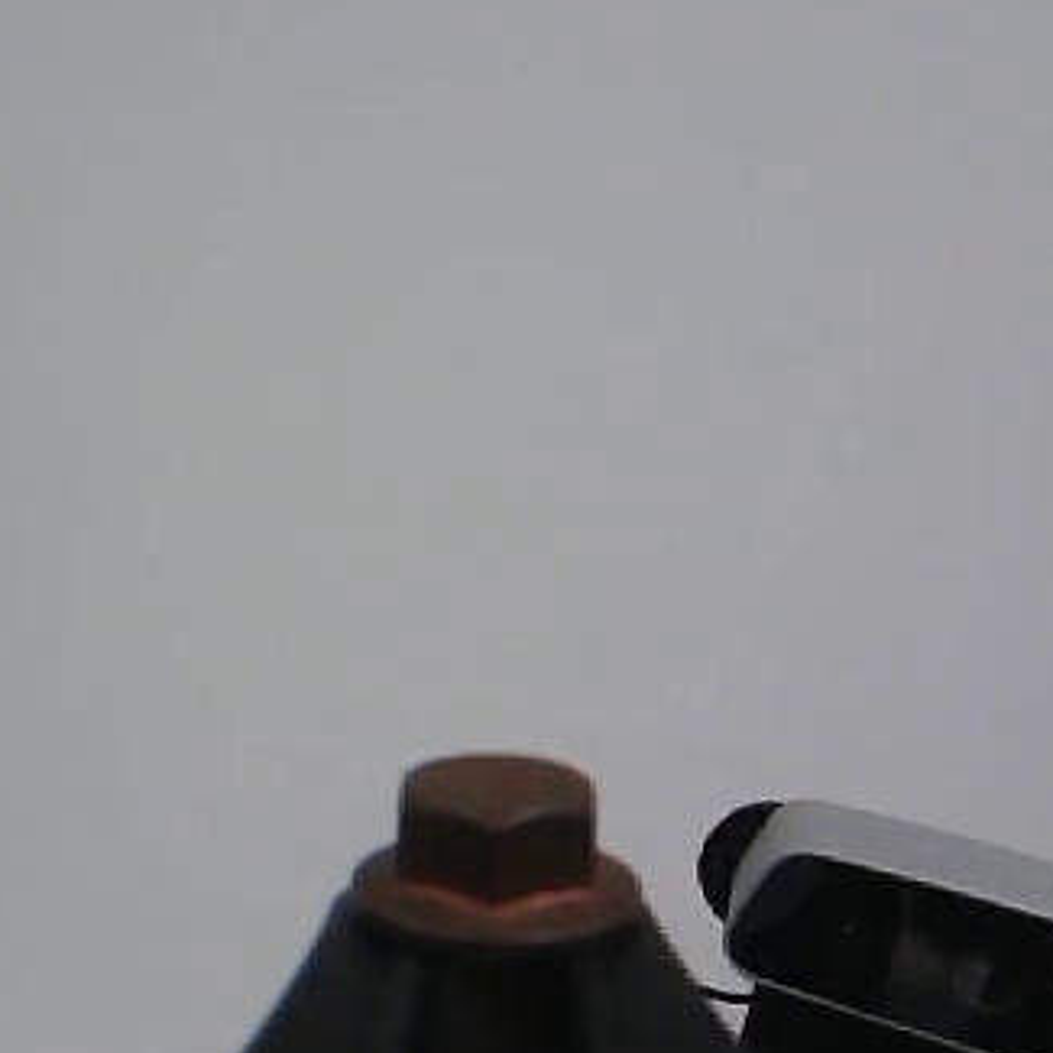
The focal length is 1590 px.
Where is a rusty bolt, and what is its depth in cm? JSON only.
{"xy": [500, 837], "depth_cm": 10.8}
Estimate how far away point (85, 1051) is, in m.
0.64
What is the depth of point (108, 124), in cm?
56.9
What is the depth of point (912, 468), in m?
0.54
